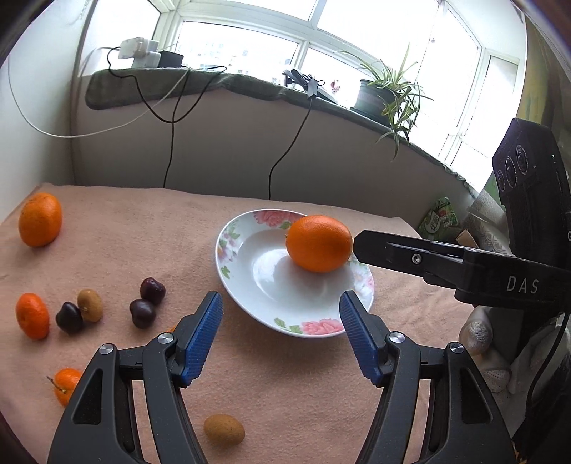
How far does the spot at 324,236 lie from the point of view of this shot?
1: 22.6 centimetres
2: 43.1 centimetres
1: 22.6 centimetres
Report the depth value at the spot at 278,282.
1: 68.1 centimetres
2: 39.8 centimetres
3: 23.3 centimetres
3: 23.3 centimetres
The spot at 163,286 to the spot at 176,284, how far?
1.9 centimetres
